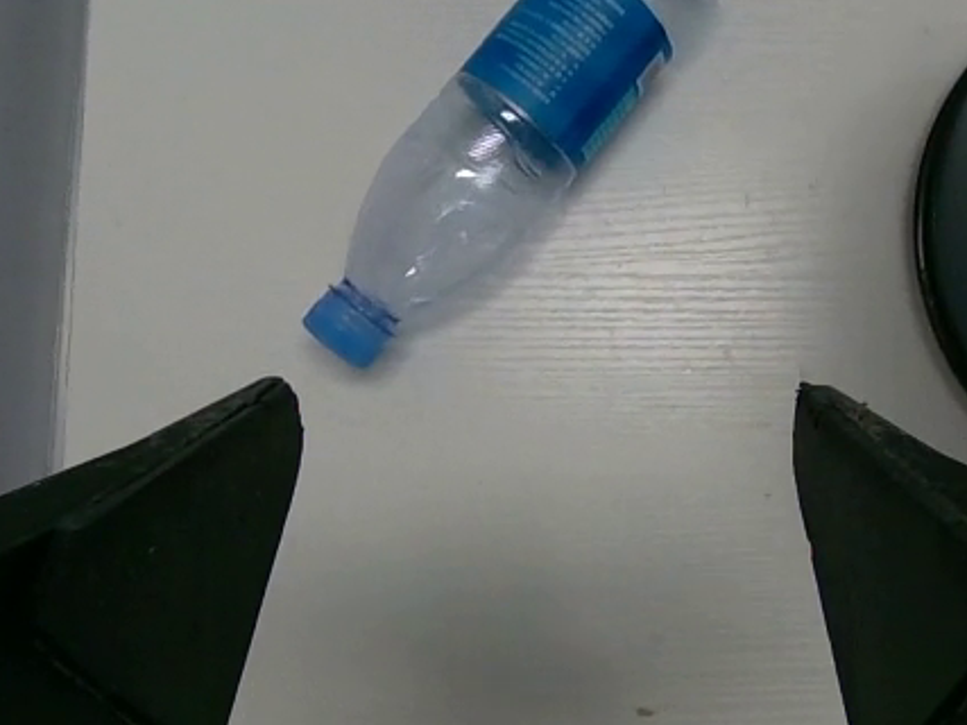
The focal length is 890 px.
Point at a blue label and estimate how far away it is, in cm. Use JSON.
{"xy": [574, 55], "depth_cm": 32.8}
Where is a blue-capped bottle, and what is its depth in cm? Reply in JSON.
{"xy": [537, 100], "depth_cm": 32.8}
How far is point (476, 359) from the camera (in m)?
0.38
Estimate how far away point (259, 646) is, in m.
0.37
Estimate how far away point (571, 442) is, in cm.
37.3
